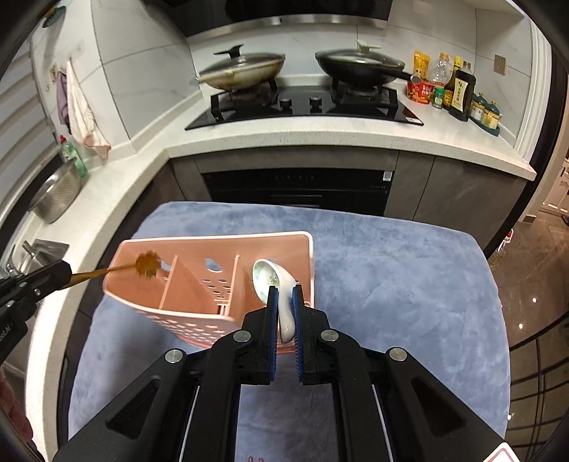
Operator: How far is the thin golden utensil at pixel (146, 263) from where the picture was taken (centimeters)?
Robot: 19
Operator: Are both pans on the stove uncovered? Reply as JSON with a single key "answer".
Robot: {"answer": "no"}
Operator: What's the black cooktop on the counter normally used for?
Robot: cooking food
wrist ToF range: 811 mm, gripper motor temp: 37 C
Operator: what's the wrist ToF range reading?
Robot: 811 mm
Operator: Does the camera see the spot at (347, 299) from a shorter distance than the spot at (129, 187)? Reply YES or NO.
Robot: YES.
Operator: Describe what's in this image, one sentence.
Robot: A robot gripper holds a white-ended utensil at a pink divided holder on a blue-grey table, with another arm holding a golden-brown utensil at left and a kitchen counter with two lidded pans on a stove behind.
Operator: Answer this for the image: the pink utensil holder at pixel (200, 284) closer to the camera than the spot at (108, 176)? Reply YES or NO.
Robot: YES.
